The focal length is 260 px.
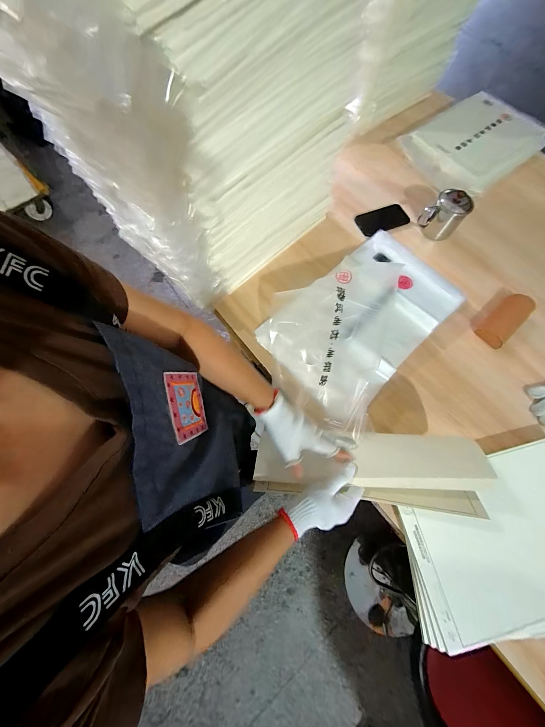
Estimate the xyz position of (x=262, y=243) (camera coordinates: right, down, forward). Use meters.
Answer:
(-0.023, -0.283, 0.608)

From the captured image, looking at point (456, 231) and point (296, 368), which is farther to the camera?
point (456, 231)

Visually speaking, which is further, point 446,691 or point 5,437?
point 446,691

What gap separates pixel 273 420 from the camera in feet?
1.33

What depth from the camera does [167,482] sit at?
9.97 inches

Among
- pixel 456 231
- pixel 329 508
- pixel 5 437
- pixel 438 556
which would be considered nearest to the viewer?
pixel 5 437

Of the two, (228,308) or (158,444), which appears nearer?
(158,444)

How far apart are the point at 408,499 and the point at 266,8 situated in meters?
0.65

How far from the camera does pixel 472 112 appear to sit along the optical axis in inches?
32.51

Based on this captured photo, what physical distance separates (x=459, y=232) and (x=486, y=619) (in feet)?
2.83

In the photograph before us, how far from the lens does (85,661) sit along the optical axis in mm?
165

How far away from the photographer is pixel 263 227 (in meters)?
0.56

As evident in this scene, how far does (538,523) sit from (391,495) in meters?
0.30

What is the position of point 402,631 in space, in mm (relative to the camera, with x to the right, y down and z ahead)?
(561, 1159, 1125)

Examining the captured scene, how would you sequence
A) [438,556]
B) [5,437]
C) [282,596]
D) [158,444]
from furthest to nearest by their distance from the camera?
1. [282,596]
2. [438,556]
3. [158,444]
4. [5,437]

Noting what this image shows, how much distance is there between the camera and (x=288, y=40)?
1.018 ft

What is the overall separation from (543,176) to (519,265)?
0.35 m

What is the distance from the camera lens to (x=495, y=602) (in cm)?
44.1

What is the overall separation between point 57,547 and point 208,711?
1482mm

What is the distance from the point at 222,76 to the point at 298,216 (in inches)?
14.87

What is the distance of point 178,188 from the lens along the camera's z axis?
0.34 meters

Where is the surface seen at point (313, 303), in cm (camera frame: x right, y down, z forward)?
(9.0, -13.2, 56.4)

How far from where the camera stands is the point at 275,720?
963 millimetres
